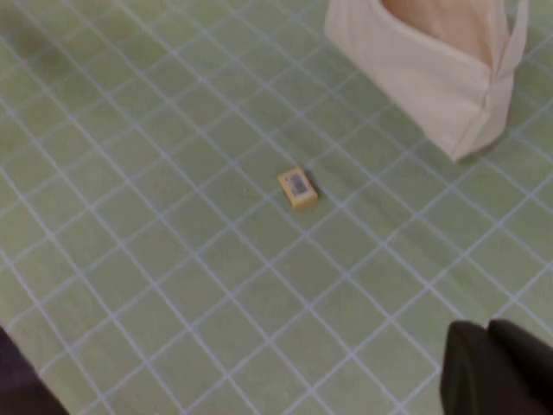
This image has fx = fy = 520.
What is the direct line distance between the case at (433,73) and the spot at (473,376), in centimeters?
Best guess: 34.7 centimeters.
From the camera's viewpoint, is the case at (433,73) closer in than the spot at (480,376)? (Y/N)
N.
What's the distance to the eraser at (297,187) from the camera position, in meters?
Maybe 0.446 meters.
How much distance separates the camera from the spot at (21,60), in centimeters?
Estimated at 54.1 centimeters.
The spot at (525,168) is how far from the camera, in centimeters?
The depth is 45.3 centimeters.
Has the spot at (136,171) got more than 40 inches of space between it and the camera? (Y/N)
N.
